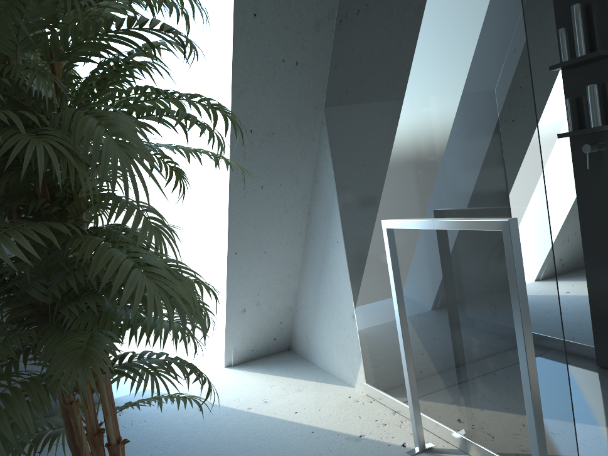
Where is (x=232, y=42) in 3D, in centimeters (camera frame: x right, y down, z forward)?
(-28, -73, 218)

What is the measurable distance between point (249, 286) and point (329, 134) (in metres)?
1.01

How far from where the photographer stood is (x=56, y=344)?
3.83ft

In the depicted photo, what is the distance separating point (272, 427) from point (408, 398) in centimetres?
72

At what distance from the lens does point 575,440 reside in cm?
151

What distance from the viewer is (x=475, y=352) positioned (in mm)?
1835

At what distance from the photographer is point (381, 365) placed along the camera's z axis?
2.46m

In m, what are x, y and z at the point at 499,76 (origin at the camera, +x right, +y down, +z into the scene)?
(0.54, -0.42, 1.53)

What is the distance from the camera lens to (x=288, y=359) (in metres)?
3.39

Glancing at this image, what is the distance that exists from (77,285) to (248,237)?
1.59 metres

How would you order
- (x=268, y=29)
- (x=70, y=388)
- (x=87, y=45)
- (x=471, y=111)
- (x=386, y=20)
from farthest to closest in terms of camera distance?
(x=268, y=29) > (x=386, y=20) > (x=471, y=111) > (x=87, y=45) > (x=70, y=388)

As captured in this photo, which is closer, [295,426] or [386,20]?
[386,20]

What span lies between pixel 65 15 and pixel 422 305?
58.5 inches

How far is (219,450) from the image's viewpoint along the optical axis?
7.58ft

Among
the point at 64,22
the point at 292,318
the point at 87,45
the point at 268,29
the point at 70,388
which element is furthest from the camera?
the point at 292,318

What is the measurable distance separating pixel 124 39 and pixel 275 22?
105cm

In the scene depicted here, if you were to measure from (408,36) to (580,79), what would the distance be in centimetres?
97

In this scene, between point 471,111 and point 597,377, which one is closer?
point 471,111

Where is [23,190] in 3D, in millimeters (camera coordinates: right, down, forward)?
(-659, -88, 1307)

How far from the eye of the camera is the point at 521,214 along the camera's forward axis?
5.06ft

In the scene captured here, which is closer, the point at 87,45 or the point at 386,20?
the point at 87,45

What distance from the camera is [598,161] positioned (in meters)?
2.36

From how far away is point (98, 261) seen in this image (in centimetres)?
104
